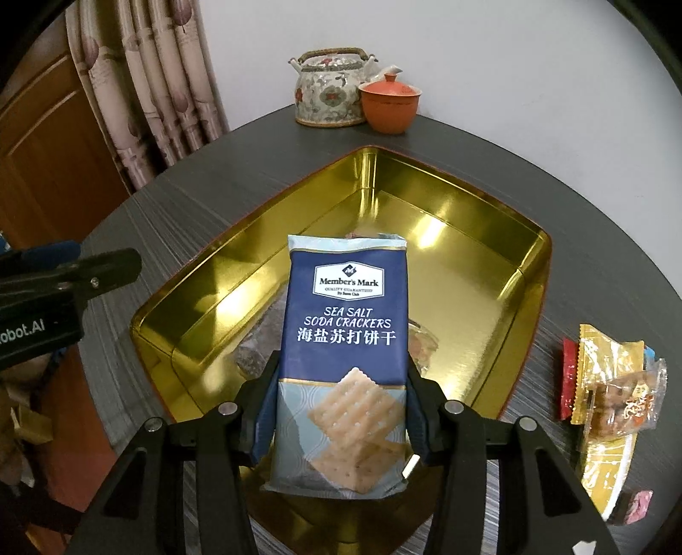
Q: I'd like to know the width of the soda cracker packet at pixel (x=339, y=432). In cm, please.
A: 4.7
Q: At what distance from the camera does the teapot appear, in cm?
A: 27.7
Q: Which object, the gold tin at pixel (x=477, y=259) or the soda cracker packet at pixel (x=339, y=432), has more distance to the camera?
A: gold tin
